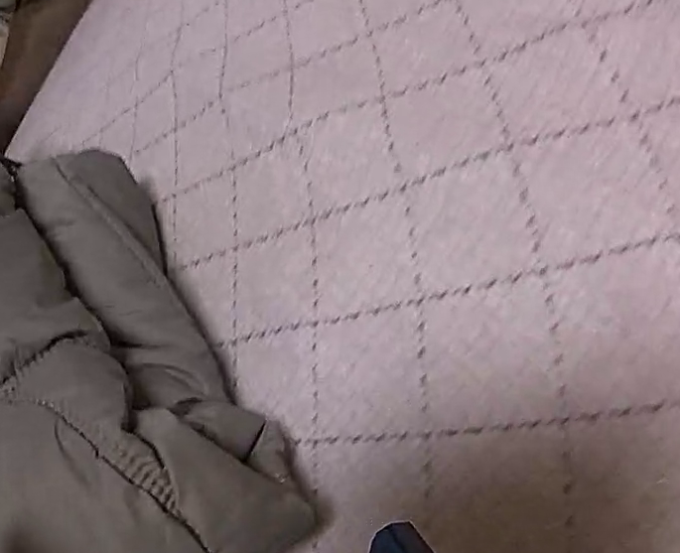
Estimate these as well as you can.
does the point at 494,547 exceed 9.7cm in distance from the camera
yes

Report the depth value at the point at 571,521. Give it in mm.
113mm

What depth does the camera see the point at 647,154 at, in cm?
13cm

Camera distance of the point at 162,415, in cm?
14cm

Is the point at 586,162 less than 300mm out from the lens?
yes

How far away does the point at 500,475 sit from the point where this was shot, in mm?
127mm

